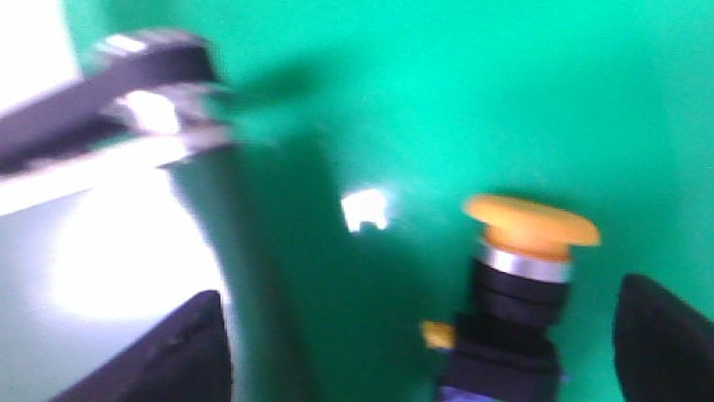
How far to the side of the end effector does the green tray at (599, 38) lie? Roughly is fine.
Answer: Right 6 centimetres
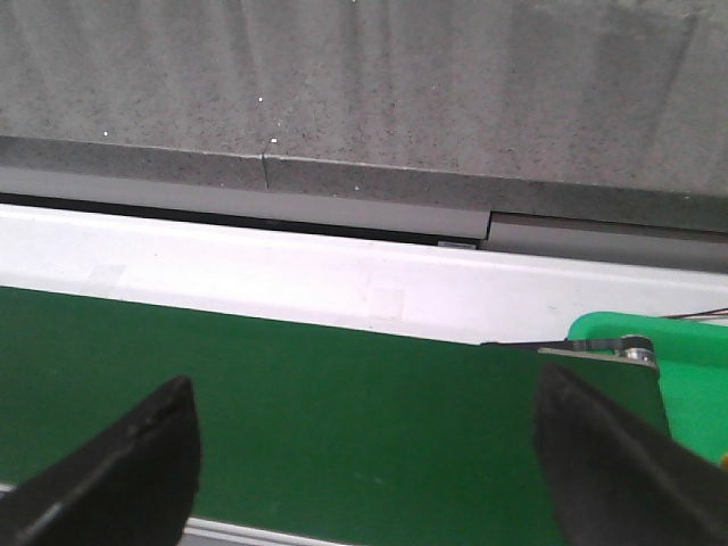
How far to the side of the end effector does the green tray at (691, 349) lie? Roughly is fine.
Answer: Right 26 centimetres
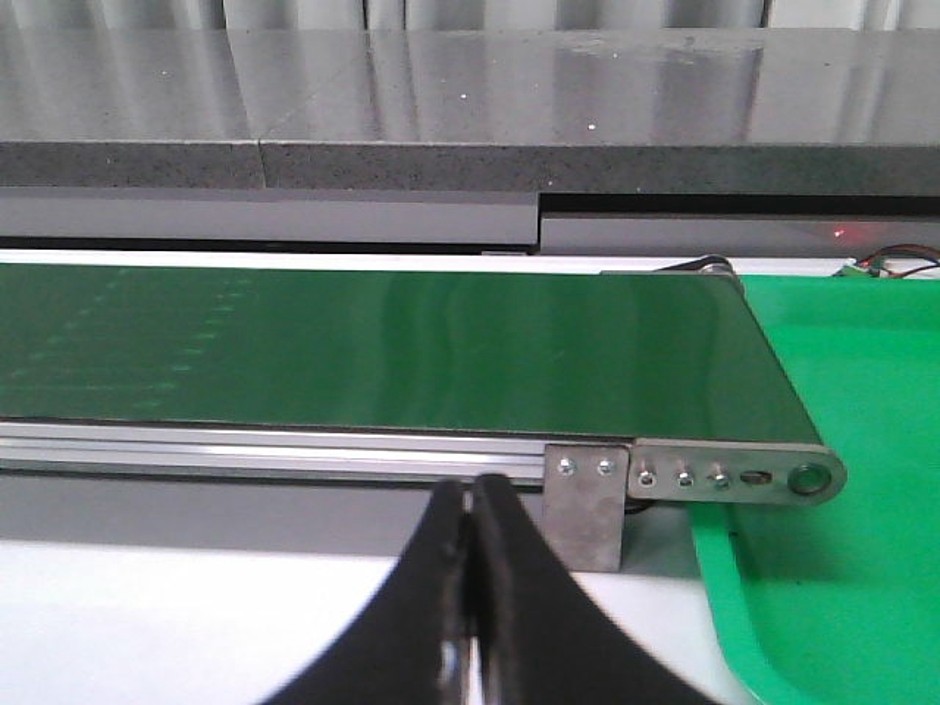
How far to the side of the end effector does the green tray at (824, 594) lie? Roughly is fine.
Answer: Right 14 centimetres
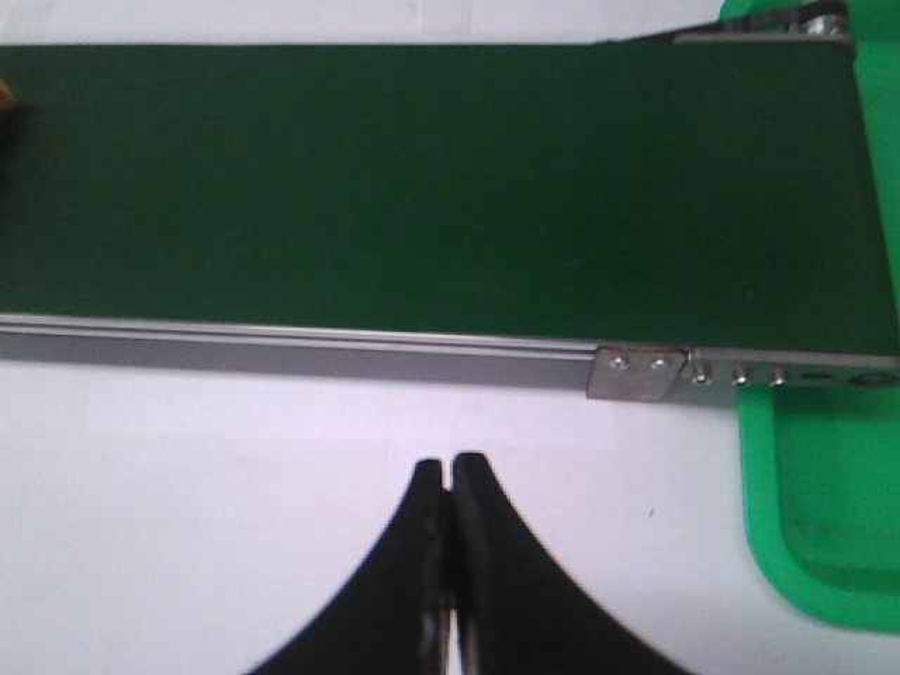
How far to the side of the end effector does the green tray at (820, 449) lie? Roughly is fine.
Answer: Right 16 centimetres
